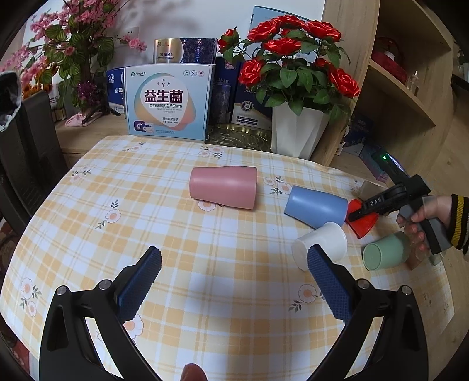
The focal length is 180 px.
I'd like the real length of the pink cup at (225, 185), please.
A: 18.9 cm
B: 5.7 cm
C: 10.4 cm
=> C
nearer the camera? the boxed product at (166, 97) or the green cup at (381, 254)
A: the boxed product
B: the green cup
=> B
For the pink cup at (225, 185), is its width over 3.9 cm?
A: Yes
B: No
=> A
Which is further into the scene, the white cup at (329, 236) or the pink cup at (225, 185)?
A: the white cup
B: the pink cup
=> B
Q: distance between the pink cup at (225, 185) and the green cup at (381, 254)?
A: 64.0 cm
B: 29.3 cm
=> B
